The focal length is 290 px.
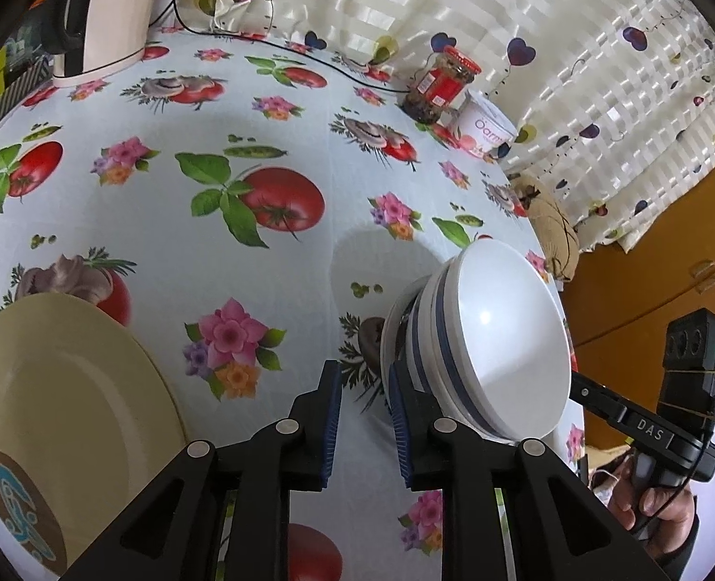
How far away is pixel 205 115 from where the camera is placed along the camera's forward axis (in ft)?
0.70

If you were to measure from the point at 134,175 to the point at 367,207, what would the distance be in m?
0.20

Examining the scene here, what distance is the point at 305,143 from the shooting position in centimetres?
25.4

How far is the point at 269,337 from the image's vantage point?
0.538 feet

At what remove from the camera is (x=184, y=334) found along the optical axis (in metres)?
0.14

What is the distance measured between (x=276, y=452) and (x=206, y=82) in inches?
14.11

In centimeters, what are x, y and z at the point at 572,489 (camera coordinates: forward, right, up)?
(4.4, 5.2, -4.8)

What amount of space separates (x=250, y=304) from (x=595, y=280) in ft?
3.56

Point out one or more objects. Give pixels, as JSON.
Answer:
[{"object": "cream plate", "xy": [63, 385]}, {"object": "power cord", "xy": [288, 46]}]

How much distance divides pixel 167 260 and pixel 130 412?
0.10m

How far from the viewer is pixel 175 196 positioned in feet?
0.56

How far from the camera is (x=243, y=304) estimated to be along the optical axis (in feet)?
0.54

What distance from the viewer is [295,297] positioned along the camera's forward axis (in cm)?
18.3

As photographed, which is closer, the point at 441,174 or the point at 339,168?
the point at 339,168

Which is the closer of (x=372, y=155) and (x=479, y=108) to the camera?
(x=372, y=155)

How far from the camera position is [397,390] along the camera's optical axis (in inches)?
3.88

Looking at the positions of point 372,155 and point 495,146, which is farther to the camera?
point 495,146

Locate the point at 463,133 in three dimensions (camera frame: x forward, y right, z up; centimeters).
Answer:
(41.7, 17.5, 26.2)
